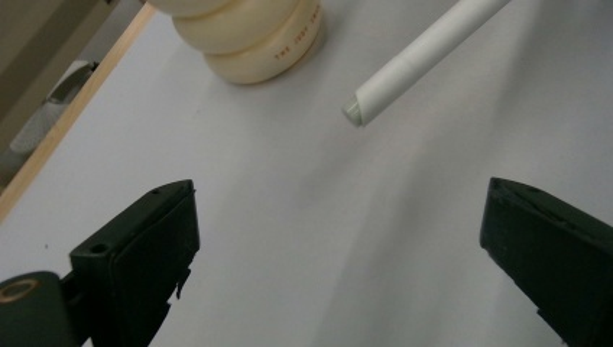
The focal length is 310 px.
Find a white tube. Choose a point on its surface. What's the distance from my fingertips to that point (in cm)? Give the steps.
Where the fingertips would meet: at (333, 194), depth ≈ 11.4 cm
White tube: at (382, 97), depth ≈ 11.6 cm
Ahead = object depth - fingertip depth = 11.6 - 11.4 = 0.2 cm
Right of the fingertips ≈ 1.8 cm
Down from the fingertips ≈ -3.6 cm
Straight-line distance = sqrt(ahead^2 + right^2 + down^2) = sqrt(0.2^2 + 1.8^2 + (-3.6)^2) = 4.0 cm
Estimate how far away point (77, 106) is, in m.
0.405
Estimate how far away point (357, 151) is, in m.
0.188
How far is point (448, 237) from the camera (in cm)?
14.9
